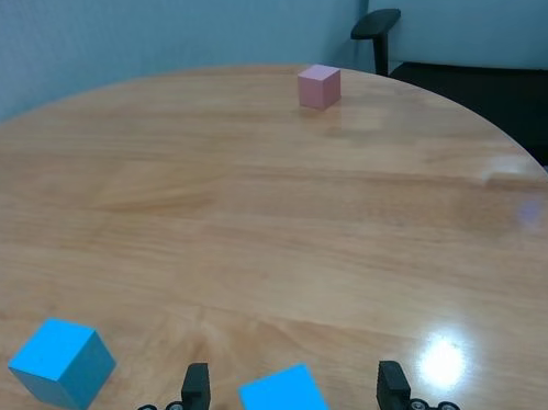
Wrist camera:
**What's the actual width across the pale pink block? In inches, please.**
1.6 inches

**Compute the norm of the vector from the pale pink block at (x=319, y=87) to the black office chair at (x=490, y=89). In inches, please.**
36.5 inches

